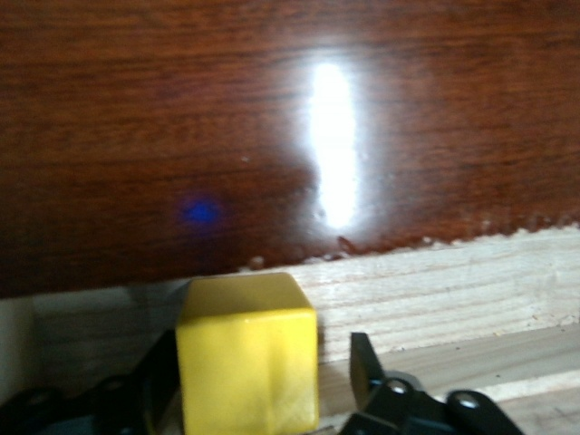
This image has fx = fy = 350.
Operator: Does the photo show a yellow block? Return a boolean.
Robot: true
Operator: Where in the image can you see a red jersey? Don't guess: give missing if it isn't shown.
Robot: missing
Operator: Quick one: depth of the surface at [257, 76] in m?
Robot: 0.077
